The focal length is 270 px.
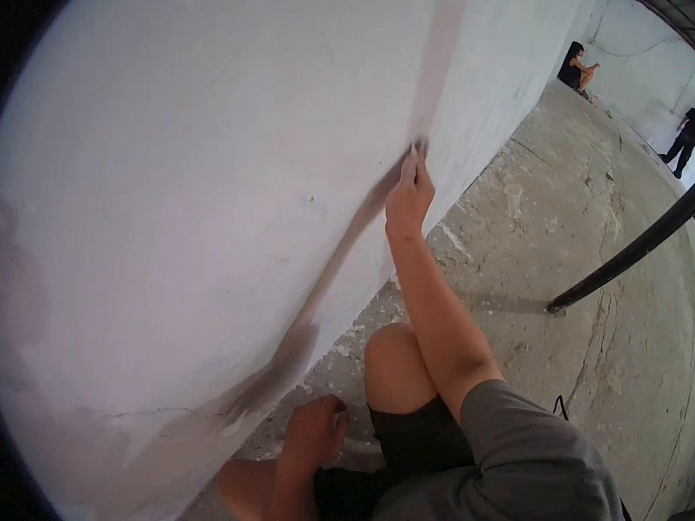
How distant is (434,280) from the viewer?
1.151 ft

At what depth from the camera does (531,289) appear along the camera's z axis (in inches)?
34.34

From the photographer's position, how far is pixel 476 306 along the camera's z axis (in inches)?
33.60

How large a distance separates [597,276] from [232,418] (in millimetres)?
1078

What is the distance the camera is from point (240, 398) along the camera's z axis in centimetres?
41.6

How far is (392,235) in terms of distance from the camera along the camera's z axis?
1.239ft

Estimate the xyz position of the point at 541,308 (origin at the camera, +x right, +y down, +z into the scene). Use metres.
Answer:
(0.740, 0.186, 0.826)

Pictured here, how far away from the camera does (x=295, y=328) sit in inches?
17.82

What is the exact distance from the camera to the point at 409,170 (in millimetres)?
362

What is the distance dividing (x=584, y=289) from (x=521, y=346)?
306mm

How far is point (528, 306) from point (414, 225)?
79.5 centimetres

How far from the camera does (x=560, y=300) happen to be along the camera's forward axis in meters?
0.745

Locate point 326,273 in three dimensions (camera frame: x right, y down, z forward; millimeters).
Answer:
(-33, 20, 427)

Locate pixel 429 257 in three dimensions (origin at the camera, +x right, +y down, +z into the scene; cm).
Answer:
(11.2, -0.5, 35.8)

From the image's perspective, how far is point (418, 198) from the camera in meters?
0.359
